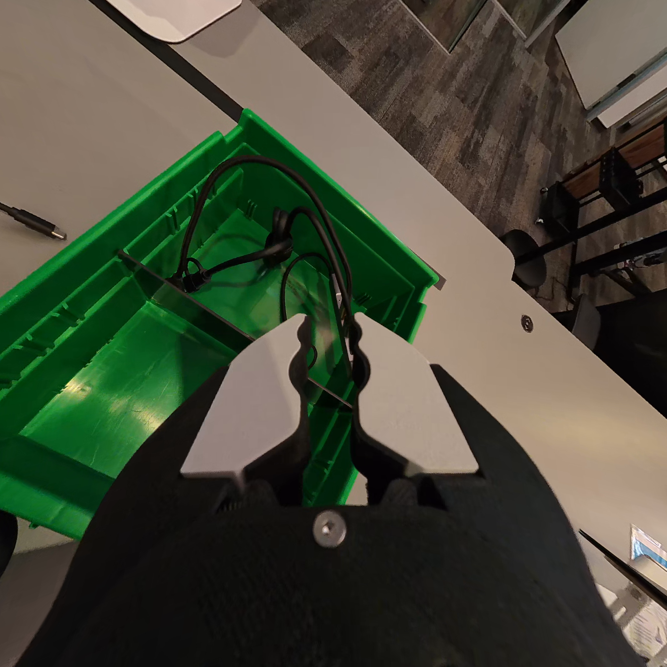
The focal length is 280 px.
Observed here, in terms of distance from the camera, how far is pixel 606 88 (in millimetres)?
2662

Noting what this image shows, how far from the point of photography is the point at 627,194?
1.656 meters

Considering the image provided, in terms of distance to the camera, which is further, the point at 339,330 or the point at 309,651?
the point at 339,330

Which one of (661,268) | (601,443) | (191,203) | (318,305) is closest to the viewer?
(191,203)

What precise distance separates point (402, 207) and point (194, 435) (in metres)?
0.421

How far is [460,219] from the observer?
0.461m

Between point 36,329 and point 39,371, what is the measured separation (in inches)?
1.50

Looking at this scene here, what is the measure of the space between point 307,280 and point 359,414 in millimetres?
256

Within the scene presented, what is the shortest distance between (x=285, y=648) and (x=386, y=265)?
0.268 meters

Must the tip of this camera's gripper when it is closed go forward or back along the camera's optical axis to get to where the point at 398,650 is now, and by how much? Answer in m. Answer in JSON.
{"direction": "back", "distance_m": 0.107}

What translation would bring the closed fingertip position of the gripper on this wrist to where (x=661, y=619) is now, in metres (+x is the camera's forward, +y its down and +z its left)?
(0.345, 0.507, -0.575)

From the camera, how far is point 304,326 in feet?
0.388

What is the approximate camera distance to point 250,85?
34.3 centimetres

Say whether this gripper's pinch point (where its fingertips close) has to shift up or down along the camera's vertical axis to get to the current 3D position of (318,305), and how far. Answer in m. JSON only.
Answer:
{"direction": "up", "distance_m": 0.025}

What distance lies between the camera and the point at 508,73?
7.519 feet

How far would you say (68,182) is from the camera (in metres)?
0.243

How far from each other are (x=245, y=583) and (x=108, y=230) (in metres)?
0.192

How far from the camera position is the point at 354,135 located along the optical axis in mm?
400

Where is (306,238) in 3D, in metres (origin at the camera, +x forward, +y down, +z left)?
(0.290, -0.098, 0.028)

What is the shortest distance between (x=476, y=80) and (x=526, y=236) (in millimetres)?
1322

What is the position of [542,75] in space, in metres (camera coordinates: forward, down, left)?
(2.578, -2.380, -1.928)

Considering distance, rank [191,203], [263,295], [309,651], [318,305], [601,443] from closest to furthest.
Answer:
[309,651], [191,203], [263,295], [318,305], [601,443]

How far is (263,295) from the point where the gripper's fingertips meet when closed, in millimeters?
166

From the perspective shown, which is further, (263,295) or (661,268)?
(661,268)

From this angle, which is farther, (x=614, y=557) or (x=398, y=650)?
(x=614, y=557)

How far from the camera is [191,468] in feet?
0.210

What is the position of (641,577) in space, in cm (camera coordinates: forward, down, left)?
(25.6, 22.3, -28.1)
